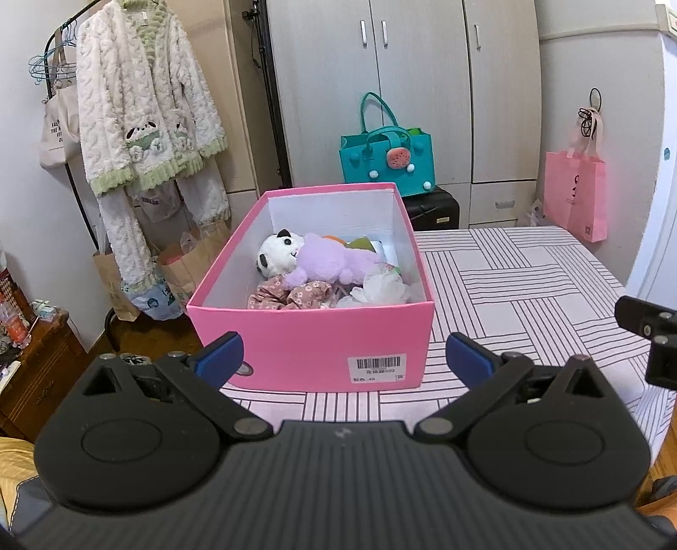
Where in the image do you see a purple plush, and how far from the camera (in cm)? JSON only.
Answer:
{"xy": [334, 260], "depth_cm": 36.5}

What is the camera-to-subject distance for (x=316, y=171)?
1.134 metres

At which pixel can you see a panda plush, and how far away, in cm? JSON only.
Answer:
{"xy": [275, 254], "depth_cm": 40.6}

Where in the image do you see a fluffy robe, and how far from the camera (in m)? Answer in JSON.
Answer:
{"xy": [144, 106], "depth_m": 0.710}

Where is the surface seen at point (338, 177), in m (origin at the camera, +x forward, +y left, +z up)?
(1.154, 0.012, 0.309)

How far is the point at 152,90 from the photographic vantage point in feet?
2.428

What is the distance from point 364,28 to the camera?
0.872 metres

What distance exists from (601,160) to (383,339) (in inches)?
39.45

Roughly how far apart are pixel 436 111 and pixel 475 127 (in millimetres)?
175

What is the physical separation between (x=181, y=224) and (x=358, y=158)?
89.6cm

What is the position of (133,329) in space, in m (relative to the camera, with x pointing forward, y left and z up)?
(1.386, 1.100, -0.364)

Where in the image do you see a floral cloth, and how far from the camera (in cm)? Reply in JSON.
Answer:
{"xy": [292, 294], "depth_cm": 34.8}

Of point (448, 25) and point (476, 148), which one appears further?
point (476, 148)

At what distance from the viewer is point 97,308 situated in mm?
1173

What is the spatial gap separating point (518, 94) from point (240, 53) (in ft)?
3.703

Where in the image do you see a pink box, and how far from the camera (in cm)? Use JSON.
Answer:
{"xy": [311, 339], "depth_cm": 24.7}

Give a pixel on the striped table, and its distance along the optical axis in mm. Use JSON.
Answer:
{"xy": [529, 296], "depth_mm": 379}

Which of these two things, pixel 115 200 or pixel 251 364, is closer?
pixel 251 364

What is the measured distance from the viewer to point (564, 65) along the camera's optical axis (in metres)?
0.803

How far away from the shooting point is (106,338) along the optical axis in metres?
1.204

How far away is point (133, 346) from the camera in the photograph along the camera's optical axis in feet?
4.164

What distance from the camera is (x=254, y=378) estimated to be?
28.4 centimetres

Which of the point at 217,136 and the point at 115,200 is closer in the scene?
the point at 115,200
